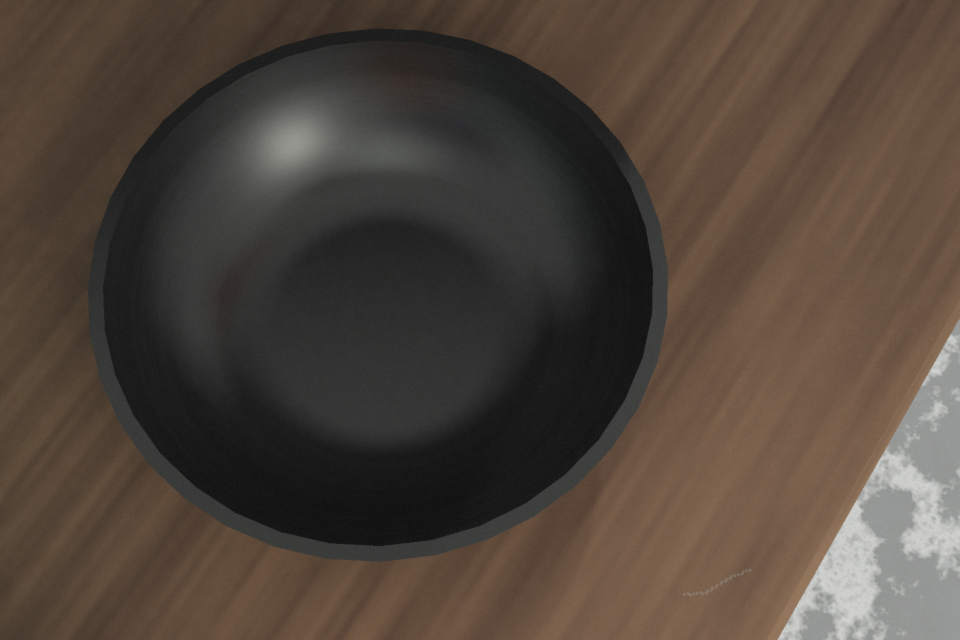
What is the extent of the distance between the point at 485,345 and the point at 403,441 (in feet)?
0.089

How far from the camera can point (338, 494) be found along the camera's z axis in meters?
0.346

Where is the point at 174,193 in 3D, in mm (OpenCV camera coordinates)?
(-64, -27, 361)

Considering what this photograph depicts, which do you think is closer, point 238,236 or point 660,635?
point 660,635

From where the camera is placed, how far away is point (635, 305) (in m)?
0.347

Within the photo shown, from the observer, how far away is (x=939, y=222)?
37.9 cm

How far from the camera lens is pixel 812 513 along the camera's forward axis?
354 millimetres

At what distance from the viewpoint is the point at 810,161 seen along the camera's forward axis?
38.5cm

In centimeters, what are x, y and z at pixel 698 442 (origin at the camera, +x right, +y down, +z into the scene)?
(4.6, 2.6, 36.0)

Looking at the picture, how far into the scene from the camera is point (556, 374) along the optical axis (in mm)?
357

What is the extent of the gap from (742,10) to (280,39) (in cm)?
10.7

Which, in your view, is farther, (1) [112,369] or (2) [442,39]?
(2) [442,39]

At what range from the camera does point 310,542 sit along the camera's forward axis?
12.72 inches

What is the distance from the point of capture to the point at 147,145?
0.355 meters

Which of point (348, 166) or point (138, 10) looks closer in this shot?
point (348, 166)

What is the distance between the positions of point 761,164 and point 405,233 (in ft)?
0.267

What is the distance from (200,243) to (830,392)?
0.450 feet
